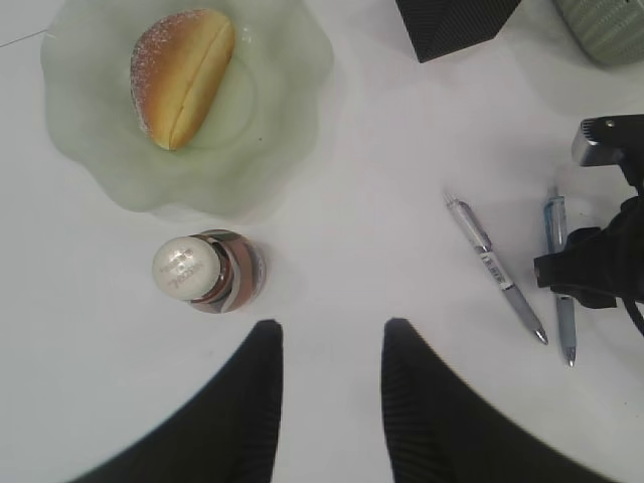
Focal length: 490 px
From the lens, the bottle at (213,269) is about 25.3 centimetres away.
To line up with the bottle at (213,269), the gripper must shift left.
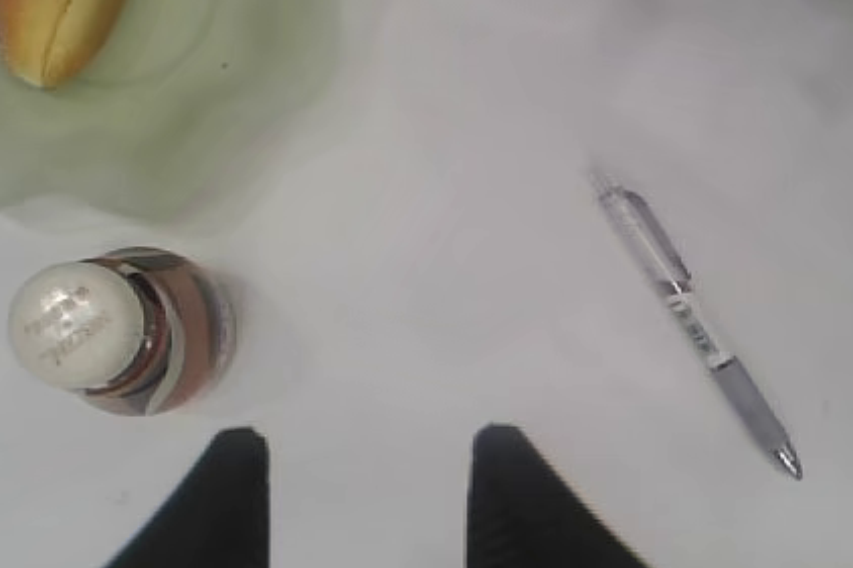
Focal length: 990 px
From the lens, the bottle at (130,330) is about 25.3 centimetres away.
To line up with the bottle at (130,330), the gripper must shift left.
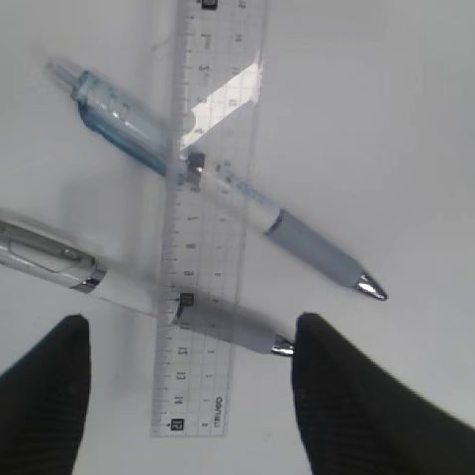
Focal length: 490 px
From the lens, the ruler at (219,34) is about 16.4 centimetres away.
